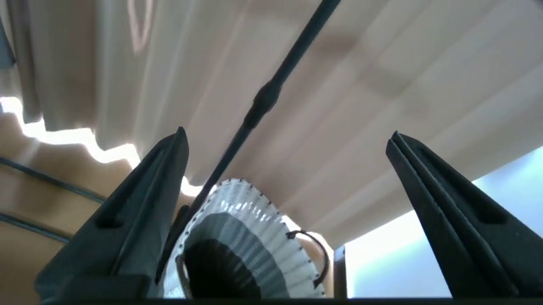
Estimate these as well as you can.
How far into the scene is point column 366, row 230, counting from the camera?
Approximately 114.1 centimeters.
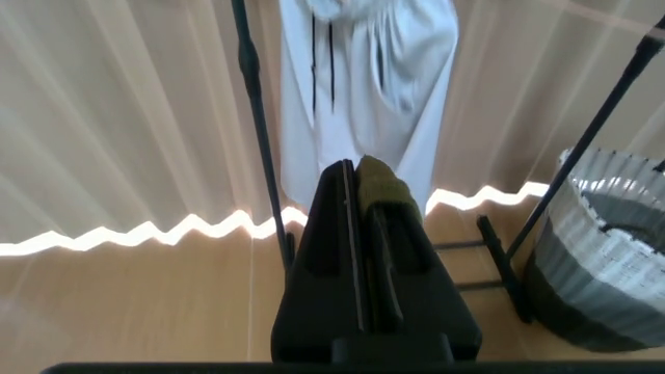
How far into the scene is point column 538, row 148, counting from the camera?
Approximately 117.1 centimeters.
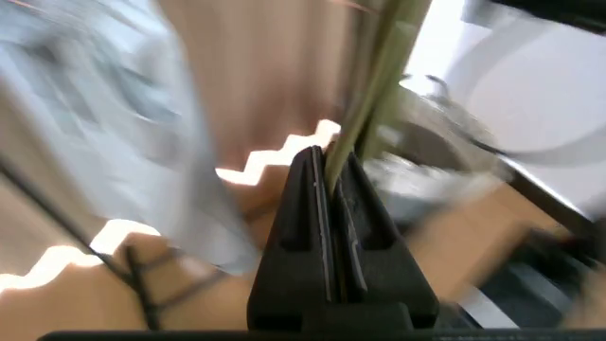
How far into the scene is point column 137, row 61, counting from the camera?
Approximately 36.3 centimeters.
